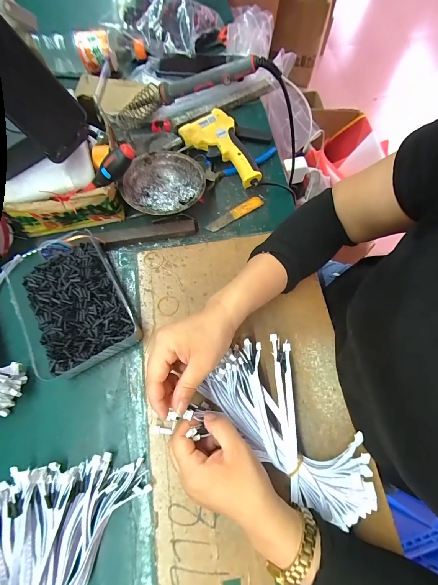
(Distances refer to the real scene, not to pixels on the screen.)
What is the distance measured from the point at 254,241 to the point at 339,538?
362 mm

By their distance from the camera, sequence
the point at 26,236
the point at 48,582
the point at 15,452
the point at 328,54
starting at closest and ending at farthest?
1. the point at 48,582
2. the point at 15,452
3. the point at 26,236
4. the point at 328,54

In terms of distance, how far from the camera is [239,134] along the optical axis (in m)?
0.494

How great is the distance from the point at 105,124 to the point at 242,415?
0.463 meters

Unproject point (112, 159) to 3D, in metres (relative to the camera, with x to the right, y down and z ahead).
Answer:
(-0.136, -0.170, 0.348)

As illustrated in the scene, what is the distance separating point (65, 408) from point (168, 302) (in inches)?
7.37

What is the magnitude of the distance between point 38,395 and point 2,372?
0.051m

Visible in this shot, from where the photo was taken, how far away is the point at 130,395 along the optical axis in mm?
352

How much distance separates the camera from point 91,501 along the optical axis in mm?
300

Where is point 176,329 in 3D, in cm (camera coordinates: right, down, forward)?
(-4.3, 3.7, 27.4)

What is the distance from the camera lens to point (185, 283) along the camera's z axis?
0.402m

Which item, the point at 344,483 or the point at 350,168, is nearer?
the point at 344,483

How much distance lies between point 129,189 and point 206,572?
0.492 metres

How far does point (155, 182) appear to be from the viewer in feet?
1.531

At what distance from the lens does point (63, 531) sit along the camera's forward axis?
0.966 feet

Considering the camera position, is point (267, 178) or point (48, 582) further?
point (267, 178)

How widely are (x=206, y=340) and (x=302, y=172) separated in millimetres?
461

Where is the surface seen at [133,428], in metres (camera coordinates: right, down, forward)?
(-0.106, 0.169, 0.338)

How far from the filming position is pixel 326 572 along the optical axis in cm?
23.3

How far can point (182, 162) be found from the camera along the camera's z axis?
0.450 m

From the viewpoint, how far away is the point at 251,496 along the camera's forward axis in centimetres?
24.4

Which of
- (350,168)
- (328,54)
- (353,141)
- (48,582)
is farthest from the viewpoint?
(328,54)

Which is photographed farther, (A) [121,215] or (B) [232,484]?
(A) [121,215]
